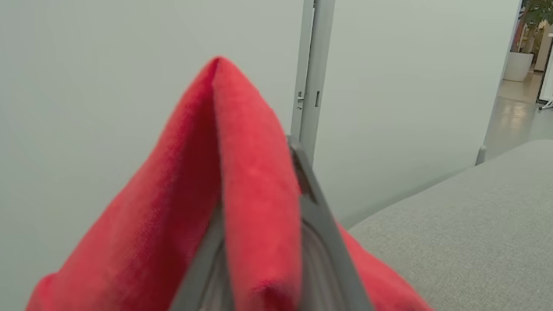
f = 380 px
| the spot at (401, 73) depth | 999 millimetres |
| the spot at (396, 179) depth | 1170 millimetres |
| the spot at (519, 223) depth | 616 millimetres |
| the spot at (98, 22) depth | 477 millimetres |
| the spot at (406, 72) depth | 1012 millimetres |
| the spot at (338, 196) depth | 998 millimetres |
